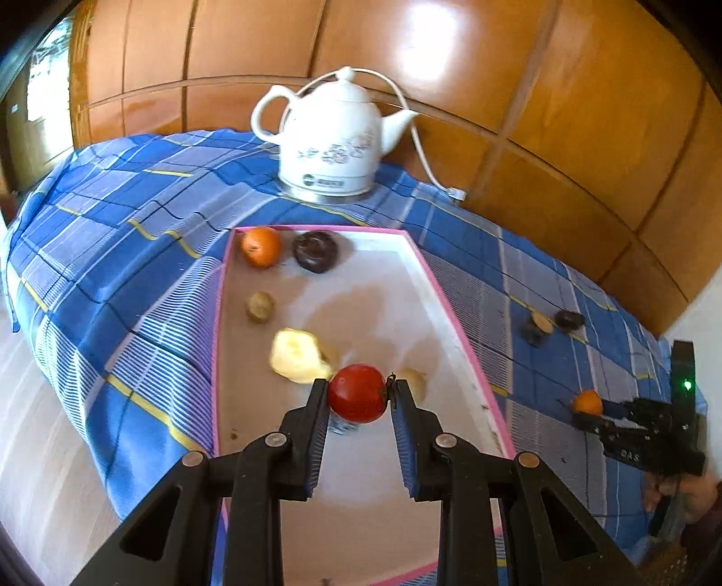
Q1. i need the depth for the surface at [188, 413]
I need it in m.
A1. Roughly 0.142m

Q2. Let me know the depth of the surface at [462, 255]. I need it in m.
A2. Roughly 0.358m

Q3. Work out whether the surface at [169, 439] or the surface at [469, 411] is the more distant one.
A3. The surface at [469, 411]

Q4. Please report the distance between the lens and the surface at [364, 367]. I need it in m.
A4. Roughly 0.115m

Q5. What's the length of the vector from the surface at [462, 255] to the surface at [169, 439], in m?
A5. Roughly 0.381m

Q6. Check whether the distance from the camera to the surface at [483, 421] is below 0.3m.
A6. Yes

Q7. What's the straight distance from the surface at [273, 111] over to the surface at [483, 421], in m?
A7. Roughly 0.659m

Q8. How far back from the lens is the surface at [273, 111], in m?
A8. Roughly 0.466m

